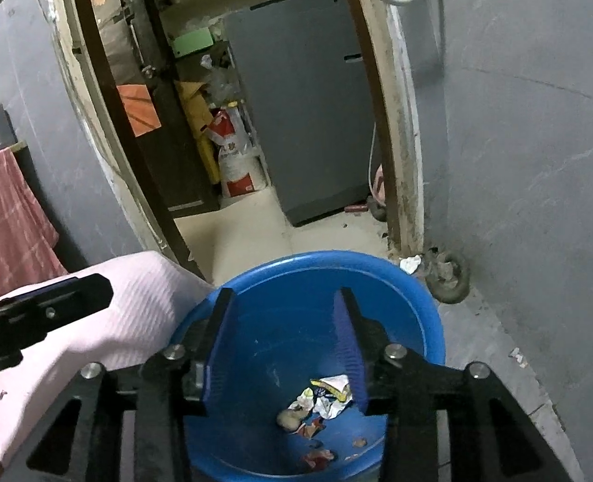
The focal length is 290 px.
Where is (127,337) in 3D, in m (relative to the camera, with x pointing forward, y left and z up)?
(0.185, 0.128, -0.076)

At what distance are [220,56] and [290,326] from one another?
142.1 cm

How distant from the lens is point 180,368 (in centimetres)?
6.8

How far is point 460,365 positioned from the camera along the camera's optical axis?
1.822 ft

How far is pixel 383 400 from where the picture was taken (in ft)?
0.21

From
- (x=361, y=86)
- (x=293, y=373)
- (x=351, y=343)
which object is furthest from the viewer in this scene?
(x=361, y=86)

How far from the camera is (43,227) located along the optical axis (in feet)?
1.68

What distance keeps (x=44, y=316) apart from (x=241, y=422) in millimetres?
313

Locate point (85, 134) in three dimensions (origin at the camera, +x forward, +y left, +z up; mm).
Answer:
(508, 494, 246)

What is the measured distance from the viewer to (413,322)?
24.0cm

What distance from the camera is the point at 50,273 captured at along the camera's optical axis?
19.93 inches

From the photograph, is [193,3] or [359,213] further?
[193,3]

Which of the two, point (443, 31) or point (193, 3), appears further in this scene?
point (193, 3)

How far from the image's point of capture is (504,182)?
46.8 centimetres

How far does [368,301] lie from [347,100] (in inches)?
32.63

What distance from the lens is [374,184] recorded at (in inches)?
41.40

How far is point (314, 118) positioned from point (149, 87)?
0.86 metres

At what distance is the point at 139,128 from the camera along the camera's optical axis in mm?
1218

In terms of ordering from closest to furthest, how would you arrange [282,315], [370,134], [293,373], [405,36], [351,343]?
[351,343] → [282,315] → [293,373] → [405,36] → [370,134]

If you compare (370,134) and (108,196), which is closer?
(108,196)

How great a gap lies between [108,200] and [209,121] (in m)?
0.95

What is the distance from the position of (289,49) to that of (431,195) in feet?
2.07

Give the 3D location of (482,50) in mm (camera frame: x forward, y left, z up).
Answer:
(367, -360, 349)
